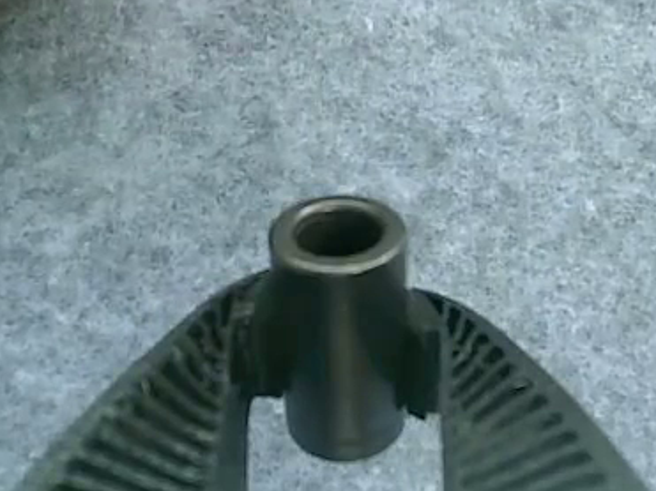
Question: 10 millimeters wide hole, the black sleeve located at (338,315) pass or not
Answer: no

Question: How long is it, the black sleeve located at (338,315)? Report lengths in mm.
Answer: about 39 millimeters

